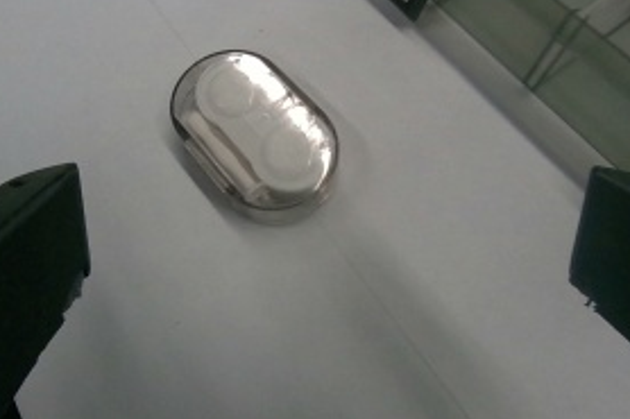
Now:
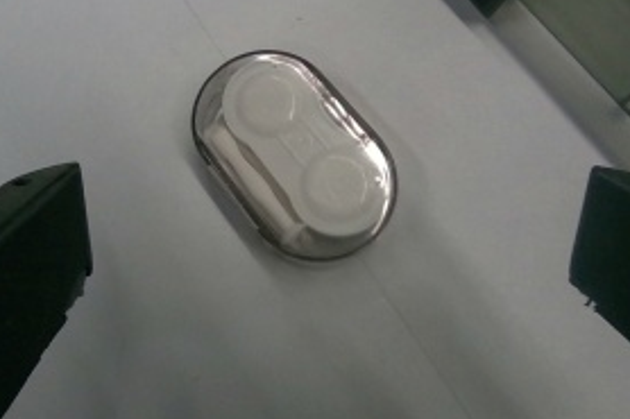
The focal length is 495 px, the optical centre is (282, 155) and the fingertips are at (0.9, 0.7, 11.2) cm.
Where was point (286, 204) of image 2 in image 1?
[248, 169]
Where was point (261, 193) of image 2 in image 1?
[228, 161]
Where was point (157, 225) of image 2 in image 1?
[143, 199]
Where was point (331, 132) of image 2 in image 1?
[284, 111]
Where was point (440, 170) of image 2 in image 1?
[379, 144]
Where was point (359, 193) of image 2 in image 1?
[306, 157]
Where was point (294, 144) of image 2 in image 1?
[255, 122]
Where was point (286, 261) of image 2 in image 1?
[251, 220]
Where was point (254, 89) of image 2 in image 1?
[222, 81]
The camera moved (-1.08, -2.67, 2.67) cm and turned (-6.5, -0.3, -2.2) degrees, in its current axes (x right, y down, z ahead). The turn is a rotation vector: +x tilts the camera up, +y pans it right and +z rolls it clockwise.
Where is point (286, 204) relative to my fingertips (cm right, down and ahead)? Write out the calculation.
In image 1: (248, 169)
Lens distortion: small
Corrected for the turn = (248, 169) rotated by (6.5, 0.3, 2.2) degrees = (251, 111)
Disparity in y = 111 - 204 = -93 px
Pixels from centre = 111 - 155 = -44 px
Depth = (focal length × move down - pixels from centre × move ahead) / disparity = (495 × (-2.67) - (-44) × 2.67) / (-93) = (-1321.65 - (-117.48)) / (-93) = -1204.17 / (-93) = 12.9 cm
Right of the camera = (x - centre x) × depth / focal length = (286 - 282) × 12.9 / 495 = 0.1 cm
Down from the camera = (y - centre y) × depth / focal length = (204 - 155) × 12.9 / 495 = 1.3 cm
From the fingertips = (right, down, depth) - fingertips = (0.1, 1.3, 12.9) - (0.9, 0.7, 11.2) = (-0.8, 0.6, 1.7) cm
Would the fingertips close on that exact spot? maybe
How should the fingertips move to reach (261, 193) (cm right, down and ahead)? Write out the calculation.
In image 1: (228, 161)
Lens distortion: small
Corrected for the turn = (228, 161) rotated by (6.5, 0.3, 2.2) degrees = (231, 103)
Disparity in y = 103 - 193 = -90 px
Pixels from centre = 103 - 155 = -52 px
Depth = (focal length × move down - pixels from centre × move ahead) / disparity = (495 × (-2.67) - (-52) × 2.67) / (-90) = (-1321.65 - (-138.84)) / (-90) = -1182.81 / (-90) = 13.1 cm
Right of the camera = (x - centre x) × depth / focal length = (261 - 282) × 13.1 / 495 = -0.6 cm
Down from the camera = (y - centre y) × depth / focal length = (193 - 155) × 13.1 / 495 = 1.0 cm
From the fingertips = (right, down, depth) - fingertips = (-0.6, 1.0, 13.1) - (0.9, 0.7, 11.2) = (-1.5, 0.3, 1.9) cm
Would the fingertips close on that exact spot? no
